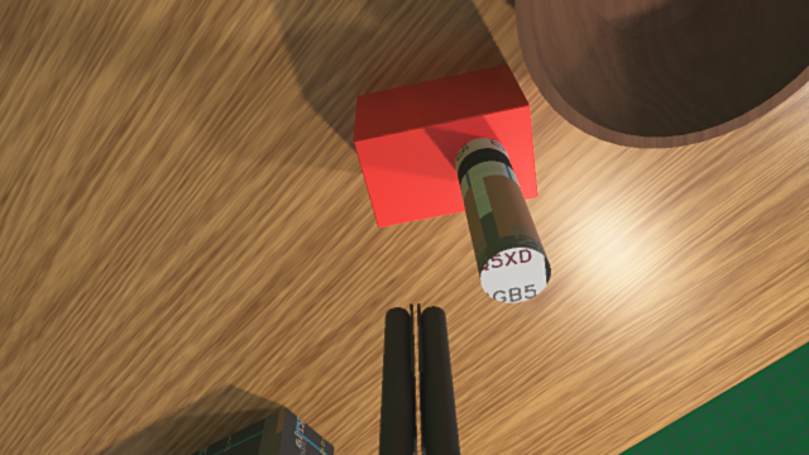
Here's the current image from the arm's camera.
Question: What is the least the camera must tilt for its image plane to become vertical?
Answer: Approximately 56°

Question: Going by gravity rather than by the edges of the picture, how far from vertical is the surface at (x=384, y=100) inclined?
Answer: Approximately 0°

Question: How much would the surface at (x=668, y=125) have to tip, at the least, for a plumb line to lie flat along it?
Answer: Approximately 21°

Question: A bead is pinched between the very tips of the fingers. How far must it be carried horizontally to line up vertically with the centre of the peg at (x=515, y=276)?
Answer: Approximately 33 mm

